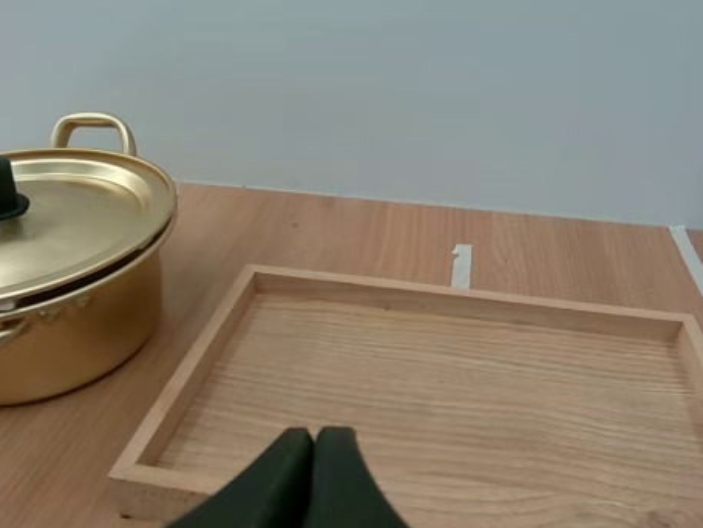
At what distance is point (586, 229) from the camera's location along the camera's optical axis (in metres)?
0.455

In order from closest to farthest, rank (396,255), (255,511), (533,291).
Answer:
(255,511) → (533,291) → (396,255)

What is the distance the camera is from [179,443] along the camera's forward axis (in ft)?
0.887

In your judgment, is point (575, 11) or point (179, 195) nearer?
point (575, 11)

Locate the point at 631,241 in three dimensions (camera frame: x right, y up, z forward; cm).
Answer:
(21.0, 1.7, 43.9)

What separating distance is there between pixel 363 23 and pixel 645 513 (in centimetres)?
34.8

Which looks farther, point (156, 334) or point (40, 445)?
point (156, 334)

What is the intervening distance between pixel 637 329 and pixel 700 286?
0.327ft

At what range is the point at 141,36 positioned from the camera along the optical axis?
18.21 inches

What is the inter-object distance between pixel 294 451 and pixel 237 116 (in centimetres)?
41.7

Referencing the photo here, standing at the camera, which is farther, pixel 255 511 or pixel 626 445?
pixel 626 445

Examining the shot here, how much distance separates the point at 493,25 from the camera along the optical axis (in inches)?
16.00

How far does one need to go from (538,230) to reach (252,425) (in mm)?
276

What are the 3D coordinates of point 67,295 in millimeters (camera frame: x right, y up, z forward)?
(-124, -14, 267)

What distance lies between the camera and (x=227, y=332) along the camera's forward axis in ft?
1.079

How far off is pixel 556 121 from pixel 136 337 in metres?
0.319

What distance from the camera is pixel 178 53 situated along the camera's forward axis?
18.23 inches

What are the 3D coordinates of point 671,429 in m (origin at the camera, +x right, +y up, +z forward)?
(0.152, -0.079, 0.272)

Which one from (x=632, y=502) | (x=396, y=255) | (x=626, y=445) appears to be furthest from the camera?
(x=396, y=255)

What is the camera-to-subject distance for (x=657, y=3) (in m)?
0.379

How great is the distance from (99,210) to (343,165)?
213 mm

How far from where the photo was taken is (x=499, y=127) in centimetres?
44.3

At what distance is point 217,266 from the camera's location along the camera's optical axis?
16.24 inches
